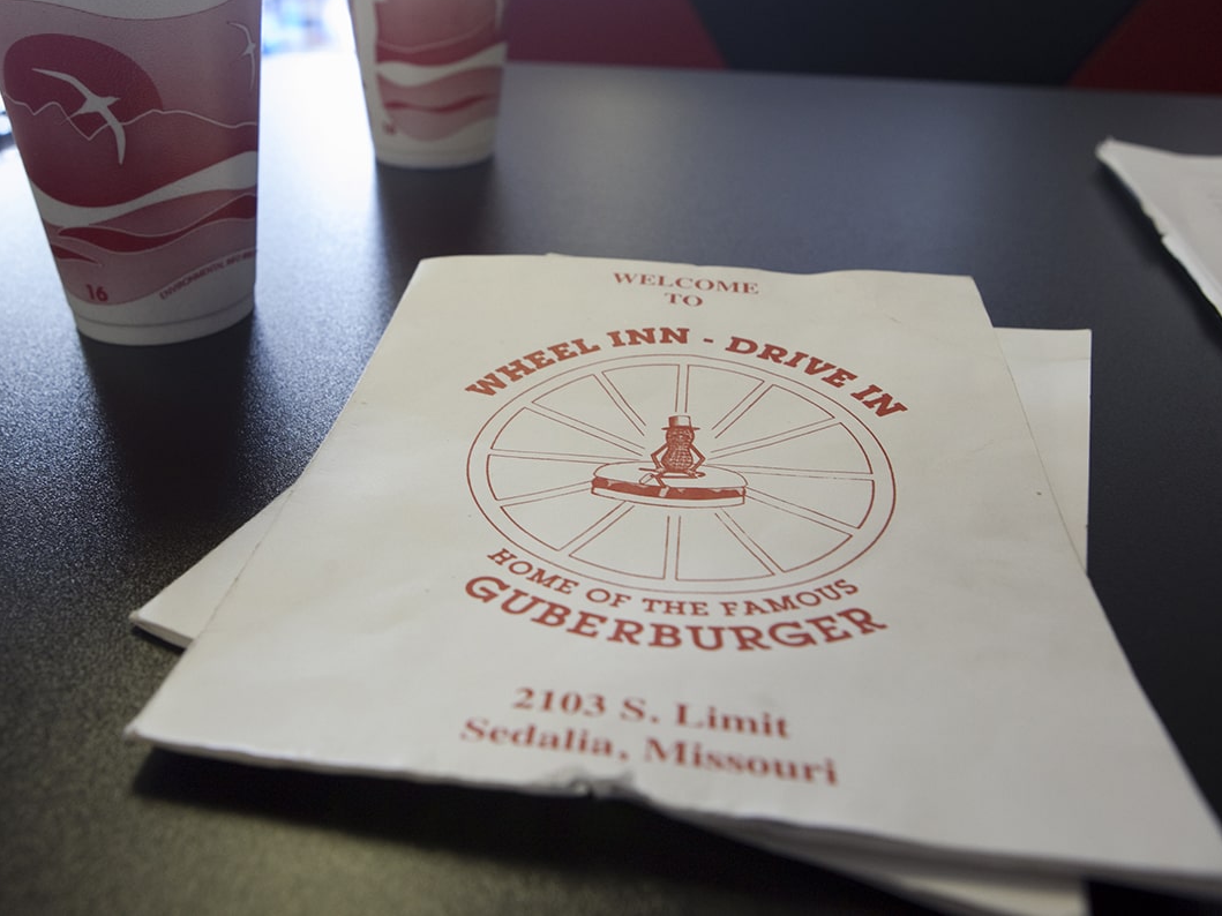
Prompt: From where the camera is, is the folded paper menu near x=704, y=582 the more distant one compared to point x=80, y=73?
Response: No

Prompt: Point x=876, y=667 closer than 400 millimetres to the lens?
Response: Yes

Prompt: i need the depth for point x=811, y=465
Measure in millimetres. No need to be exact. Just the number.
Response: 312

Prompt: From where this photo was taken, how far away is point x=646, y=352 (millimetres)? No need to be exact. Just the number.
Response: 359

Prompt: What is the true 3D distance from point x=876, y=667 to the folded paper menu near x=704, y=582 (millimetres)? No need to be exact. Just the number.
Response: 37

